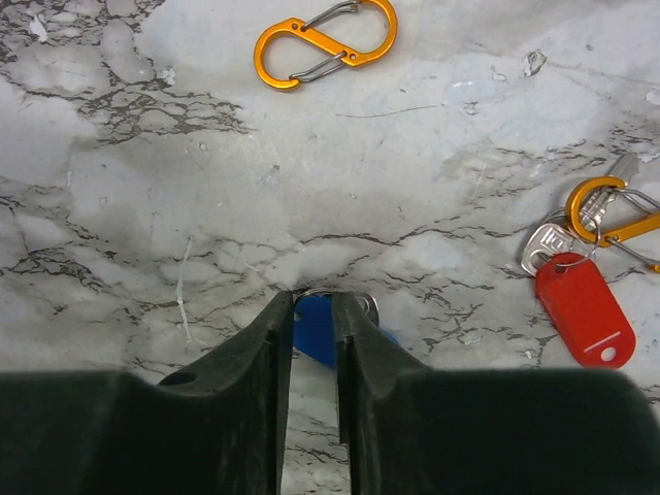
**Scanning the gripper left-to-right across the camera view, does it line up with the silver key seen at (592, 211) before or after crossing where it is now?**
after

**If I flick the silver key seen at (592, 211) sideways toward whichever left-or-right border of the image is closest, does it go left or right?**
right

**If y coordinates were measured upward from the bottom edge of the photo, which of the silver key seen at (592, 211) or the red tag seen at (594, 329) would have the smaller y?**
the red tag

